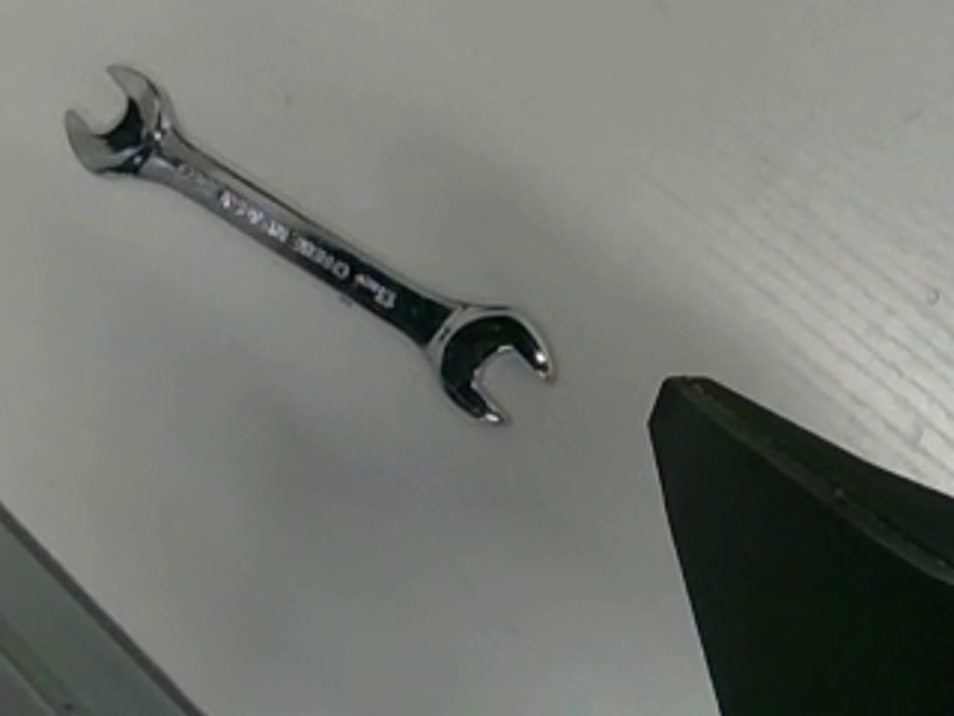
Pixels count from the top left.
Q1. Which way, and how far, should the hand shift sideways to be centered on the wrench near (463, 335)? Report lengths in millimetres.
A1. Right by 40 millimetres.

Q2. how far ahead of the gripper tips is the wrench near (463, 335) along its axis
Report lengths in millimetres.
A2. 95 millimetres.

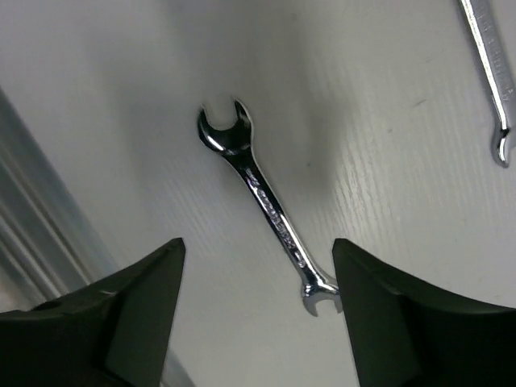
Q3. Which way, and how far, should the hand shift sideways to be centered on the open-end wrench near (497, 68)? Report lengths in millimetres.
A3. Right by 120 millimetres.

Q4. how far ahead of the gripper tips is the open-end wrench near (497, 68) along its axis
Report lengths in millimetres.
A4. 69 millimetres.

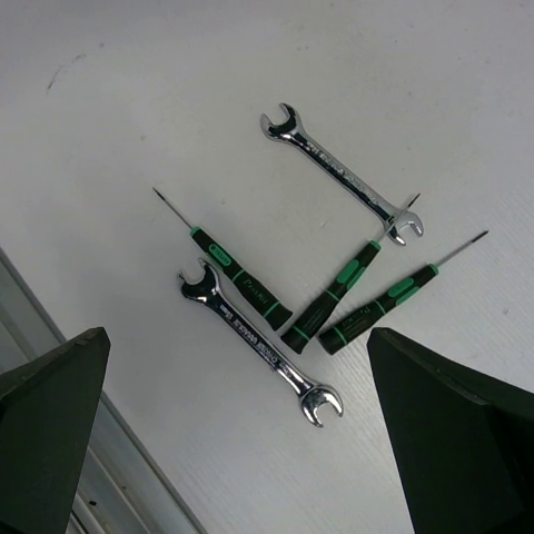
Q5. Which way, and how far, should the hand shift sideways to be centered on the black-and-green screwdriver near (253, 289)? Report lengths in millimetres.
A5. Right by 11 millimetres.

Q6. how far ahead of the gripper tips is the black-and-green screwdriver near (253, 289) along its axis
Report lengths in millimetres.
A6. 119 millimetres.

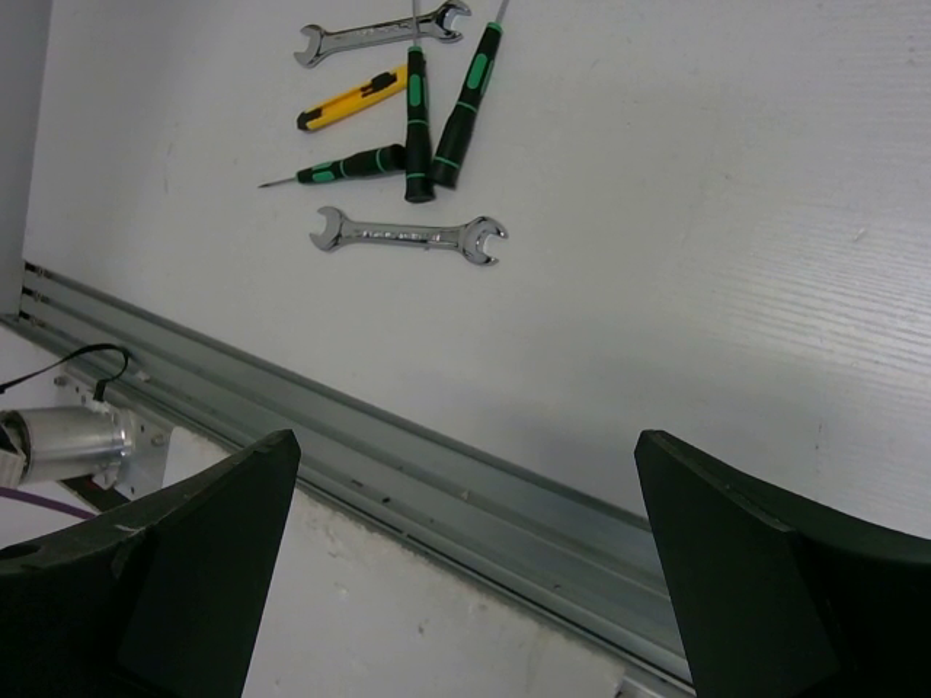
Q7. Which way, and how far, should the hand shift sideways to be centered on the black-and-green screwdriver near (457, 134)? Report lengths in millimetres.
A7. Left by 5 millimetres.

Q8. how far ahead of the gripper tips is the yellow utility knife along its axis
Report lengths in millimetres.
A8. 301 millimetres.

